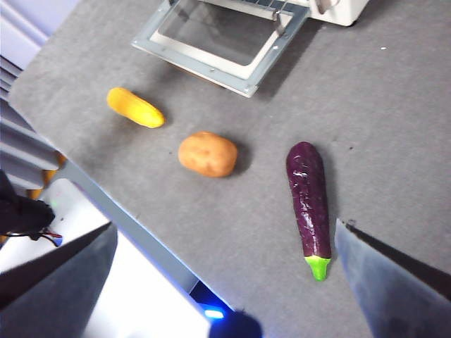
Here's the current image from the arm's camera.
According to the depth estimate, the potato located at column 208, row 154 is 17.0 in from the camera.
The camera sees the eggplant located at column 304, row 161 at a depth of 15.4 in.
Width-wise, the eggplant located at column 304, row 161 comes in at 1.5 in.
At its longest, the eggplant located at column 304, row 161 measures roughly 6.5 in.
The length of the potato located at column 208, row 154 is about 3.3 in.
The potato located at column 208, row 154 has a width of 2.3 in.
